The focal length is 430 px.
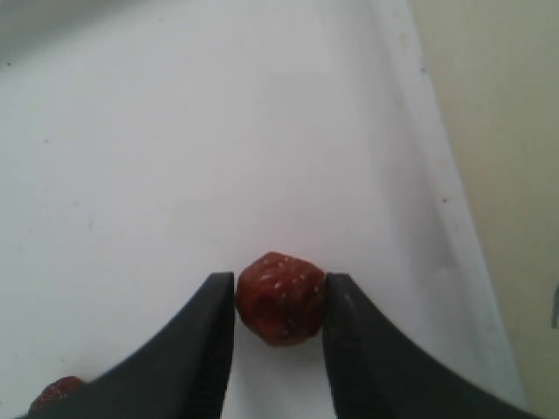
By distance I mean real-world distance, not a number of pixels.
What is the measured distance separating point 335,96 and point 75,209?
0.293 ft

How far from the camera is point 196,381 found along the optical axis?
0.070 m

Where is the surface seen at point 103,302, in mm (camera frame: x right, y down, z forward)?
(-58, 38, 145)

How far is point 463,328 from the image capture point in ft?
0.412

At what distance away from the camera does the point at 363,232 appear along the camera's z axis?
0.409 feet

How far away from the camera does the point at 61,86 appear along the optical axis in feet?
0.430

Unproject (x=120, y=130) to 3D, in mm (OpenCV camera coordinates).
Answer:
(-48, -18, 131)

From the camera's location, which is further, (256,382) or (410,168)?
(256,382)

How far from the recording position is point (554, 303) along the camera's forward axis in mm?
122

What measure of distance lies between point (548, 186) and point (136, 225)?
11.9 cm

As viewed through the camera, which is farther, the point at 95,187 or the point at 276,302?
the point at 95,187

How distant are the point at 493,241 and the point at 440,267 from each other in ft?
0.052

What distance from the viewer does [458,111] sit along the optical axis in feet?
0.376

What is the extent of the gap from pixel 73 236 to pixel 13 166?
0.029m

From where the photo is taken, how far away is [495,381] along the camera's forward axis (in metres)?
0.127

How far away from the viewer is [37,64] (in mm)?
131
